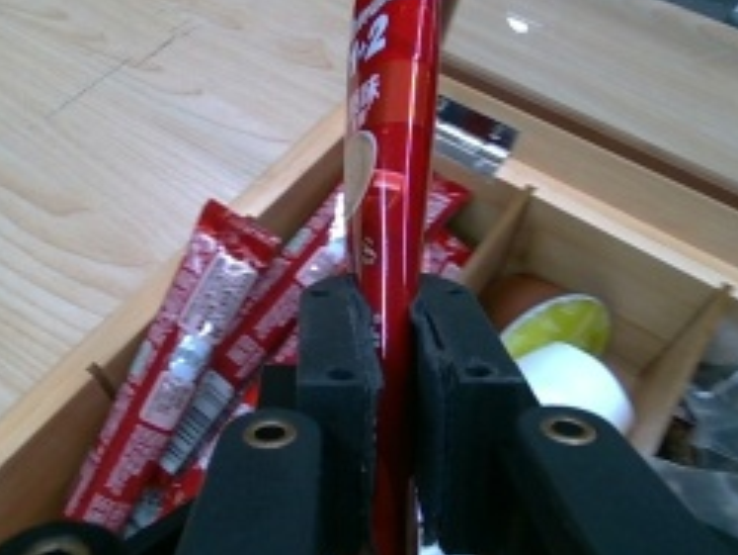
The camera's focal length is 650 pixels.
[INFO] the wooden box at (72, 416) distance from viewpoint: 18.0 cm
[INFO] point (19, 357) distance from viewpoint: 26.2 cm
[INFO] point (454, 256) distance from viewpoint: 24.0 cm
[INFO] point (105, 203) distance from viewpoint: 30.9 cm
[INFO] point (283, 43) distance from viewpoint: 38.4 cm
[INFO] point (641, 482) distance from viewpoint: 6.4 cm
